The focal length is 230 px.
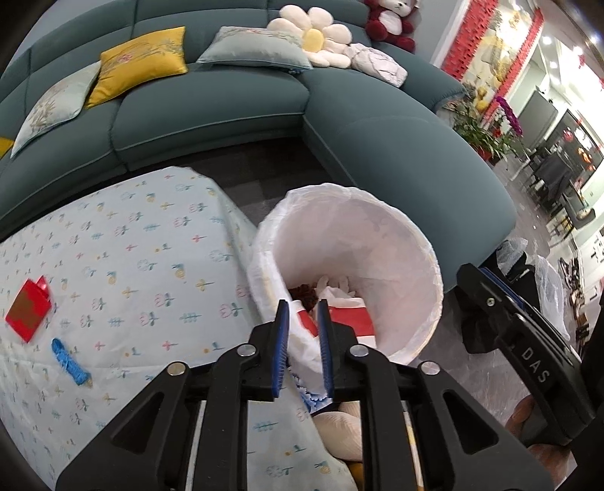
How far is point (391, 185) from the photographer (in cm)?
51.6

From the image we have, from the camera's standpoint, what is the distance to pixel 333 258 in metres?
0.43

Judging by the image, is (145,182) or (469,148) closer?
(145,182)

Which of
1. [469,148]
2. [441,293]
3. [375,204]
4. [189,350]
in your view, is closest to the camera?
[189,350]

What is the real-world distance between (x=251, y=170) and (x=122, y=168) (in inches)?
21.42

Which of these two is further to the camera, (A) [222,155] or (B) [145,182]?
(A) [222,155]

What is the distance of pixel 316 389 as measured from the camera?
26.0 centimetres

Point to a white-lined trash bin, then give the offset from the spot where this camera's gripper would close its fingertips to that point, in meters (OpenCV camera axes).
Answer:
(378, 242), offset (0.126, -0.040, 0.243)

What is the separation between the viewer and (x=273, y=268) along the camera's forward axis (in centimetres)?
23.5

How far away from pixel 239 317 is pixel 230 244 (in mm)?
94

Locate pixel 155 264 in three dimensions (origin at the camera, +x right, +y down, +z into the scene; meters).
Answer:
(-0.175, 0.022, 0.236)

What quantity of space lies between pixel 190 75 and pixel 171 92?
0.12 m

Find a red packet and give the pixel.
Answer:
[28,312]

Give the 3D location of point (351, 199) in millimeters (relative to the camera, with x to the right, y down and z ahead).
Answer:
(70, -66, 325)

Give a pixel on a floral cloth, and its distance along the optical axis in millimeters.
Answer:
(132, 264), 228 millimeters

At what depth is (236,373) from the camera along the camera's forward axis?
6.3cm

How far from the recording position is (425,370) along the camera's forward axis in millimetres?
63

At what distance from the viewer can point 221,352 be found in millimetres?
205

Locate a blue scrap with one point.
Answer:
(70, 361)

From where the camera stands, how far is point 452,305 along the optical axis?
2.698 ft

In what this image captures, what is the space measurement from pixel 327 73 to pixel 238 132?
50.5cm
